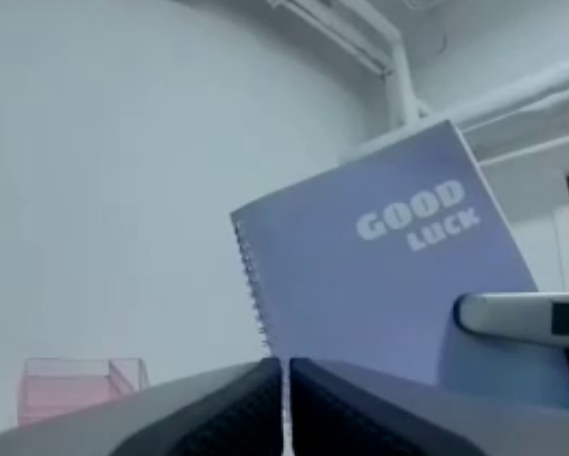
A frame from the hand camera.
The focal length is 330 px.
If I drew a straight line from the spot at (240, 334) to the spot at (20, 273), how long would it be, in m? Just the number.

0.80

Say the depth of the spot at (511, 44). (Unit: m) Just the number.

1.42

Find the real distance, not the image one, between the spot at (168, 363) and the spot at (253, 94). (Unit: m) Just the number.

1.24

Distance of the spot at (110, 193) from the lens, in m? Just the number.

1.04

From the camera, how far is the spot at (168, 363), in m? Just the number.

1.07

